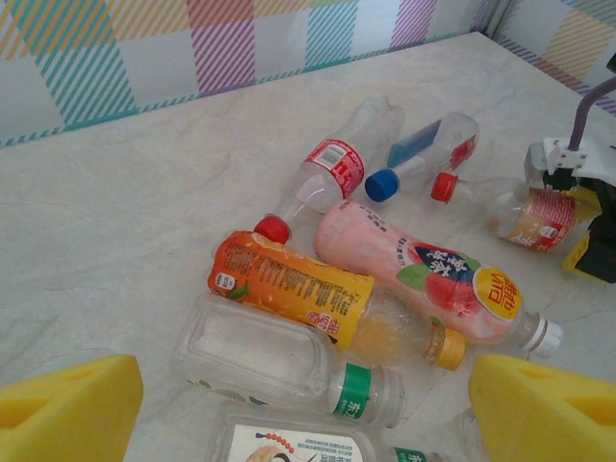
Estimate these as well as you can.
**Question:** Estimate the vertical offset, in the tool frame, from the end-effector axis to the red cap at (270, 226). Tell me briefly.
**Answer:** You'd move 6.8 cm down.

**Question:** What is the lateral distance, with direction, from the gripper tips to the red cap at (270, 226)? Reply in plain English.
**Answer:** 2.8 cm to the left to line up with the red cap at (270, 226).

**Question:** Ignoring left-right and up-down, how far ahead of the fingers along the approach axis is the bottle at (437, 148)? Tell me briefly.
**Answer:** 34.5 cm more.

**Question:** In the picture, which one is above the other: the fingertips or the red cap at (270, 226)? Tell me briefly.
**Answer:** In the picture, the red cap at (270, 226) is above the fingertips.

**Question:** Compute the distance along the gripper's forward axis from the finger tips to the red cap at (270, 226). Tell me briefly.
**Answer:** It's 23.2 cm.

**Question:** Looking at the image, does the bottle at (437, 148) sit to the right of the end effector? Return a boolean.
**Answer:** True

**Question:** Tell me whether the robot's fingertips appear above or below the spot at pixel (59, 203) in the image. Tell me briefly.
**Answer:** In the image, the robot's fingertips are below the spot at pixel (59, 203).

